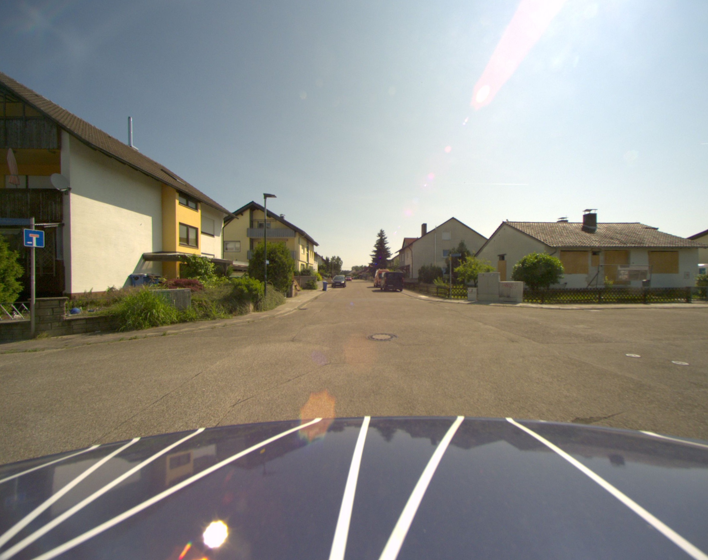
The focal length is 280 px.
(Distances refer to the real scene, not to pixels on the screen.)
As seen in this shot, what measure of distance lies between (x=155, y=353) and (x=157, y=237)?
41.5 feet

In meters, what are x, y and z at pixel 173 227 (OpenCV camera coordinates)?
(-10.46, -3.08, 16.66)

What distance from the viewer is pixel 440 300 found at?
1720 cm

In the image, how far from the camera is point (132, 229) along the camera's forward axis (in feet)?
48.2

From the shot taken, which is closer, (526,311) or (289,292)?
(526,311)

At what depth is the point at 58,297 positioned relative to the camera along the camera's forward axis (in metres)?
13.1

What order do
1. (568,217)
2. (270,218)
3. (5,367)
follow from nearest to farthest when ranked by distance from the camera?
1. (5,367)
2. (568,217)
3. (270,218)

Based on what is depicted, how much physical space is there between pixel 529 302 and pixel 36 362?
58.2 ft

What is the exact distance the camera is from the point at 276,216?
34859 millimetres

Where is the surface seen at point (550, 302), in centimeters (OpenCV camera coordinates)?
(1006, 117, 1354)

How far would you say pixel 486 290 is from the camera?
15.2m

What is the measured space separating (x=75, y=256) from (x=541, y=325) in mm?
17601

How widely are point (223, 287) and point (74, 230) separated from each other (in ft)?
19.2

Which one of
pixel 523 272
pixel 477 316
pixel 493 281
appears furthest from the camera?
pixel 523 272

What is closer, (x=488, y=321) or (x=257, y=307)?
(x=488, y=321)

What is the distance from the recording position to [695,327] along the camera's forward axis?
7.78 meters

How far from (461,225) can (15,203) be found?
41.8 metres

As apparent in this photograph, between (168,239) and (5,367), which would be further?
(168,239)

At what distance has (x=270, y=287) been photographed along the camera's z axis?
14785 millimetres

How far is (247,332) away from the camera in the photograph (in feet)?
28.0

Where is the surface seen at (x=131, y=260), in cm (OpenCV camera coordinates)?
(-1116, -100, 1454)

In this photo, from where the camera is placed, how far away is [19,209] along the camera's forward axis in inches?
446

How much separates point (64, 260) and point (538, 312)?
19531mm
